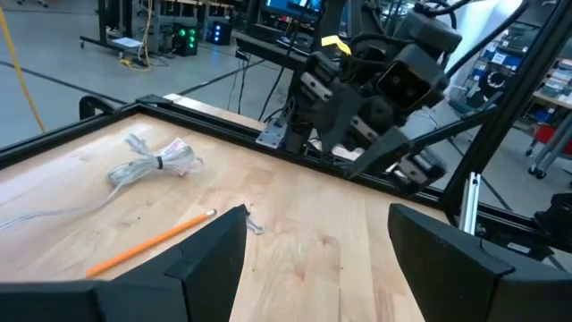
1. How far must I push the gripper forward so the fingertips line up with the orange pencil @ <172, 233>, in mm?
227 millimeters
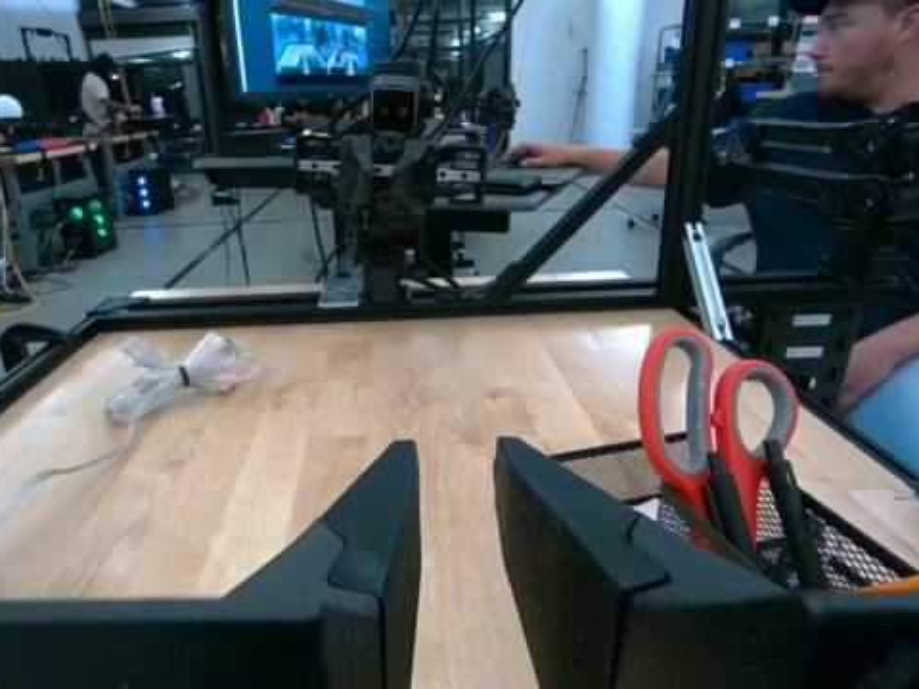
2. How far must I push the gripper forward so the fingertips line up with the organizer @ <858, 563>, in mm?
193 millimeters
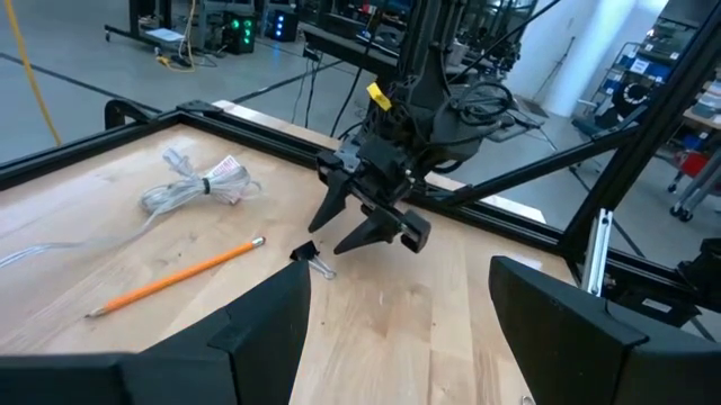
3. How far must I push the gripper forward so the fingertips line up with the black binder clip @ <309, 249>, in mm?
300 millimeters
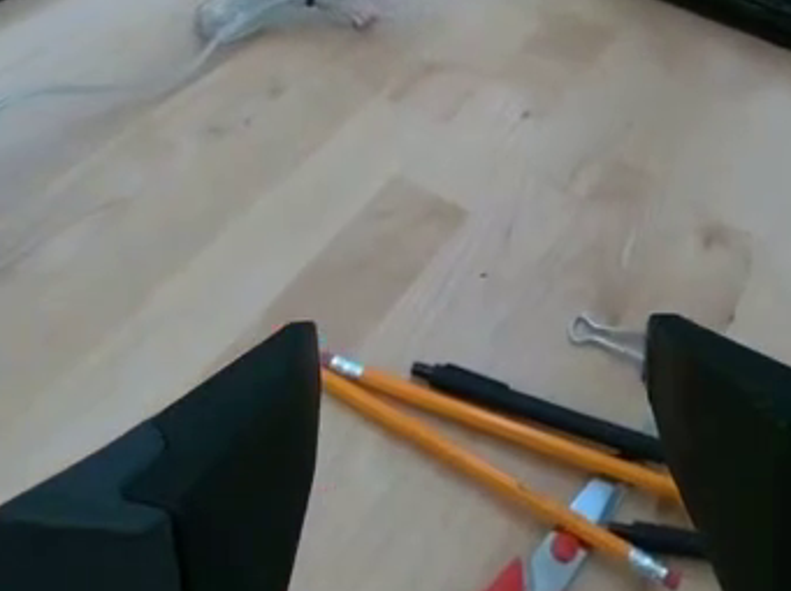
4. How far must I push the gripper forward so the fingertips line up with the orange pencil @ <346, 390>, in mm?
178 millimeters
